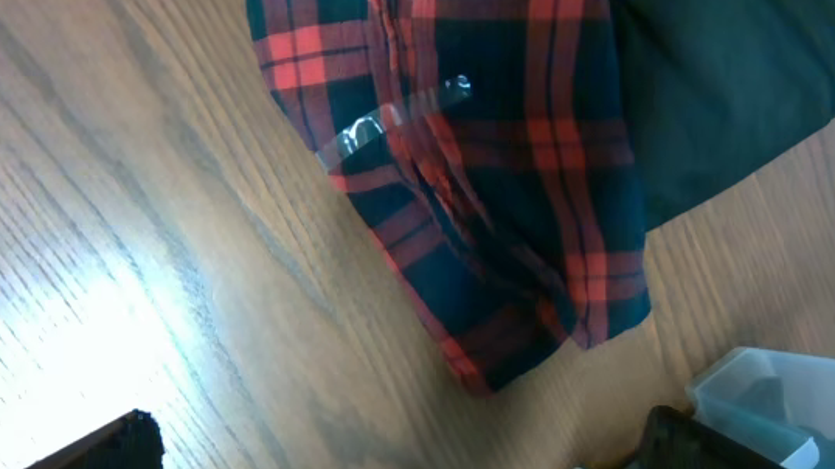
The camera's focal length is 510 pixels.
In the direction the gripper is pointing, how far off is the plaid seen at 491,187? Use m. It's 0.190 m.
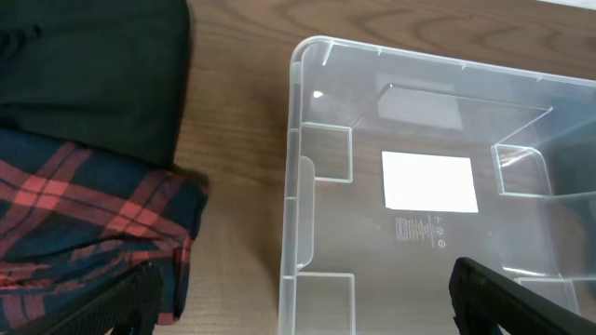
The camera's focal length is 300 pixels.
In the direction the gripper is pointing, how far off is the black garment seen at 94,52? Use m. It's 0.246 m.
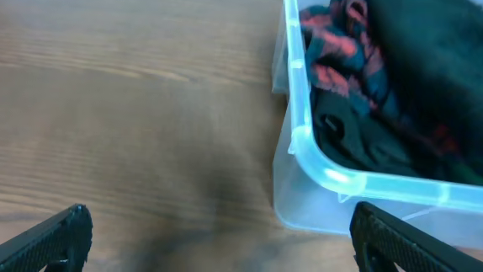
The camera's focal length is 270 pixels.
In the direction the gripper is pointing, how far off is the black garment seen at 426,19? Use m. It's 0.141 m.
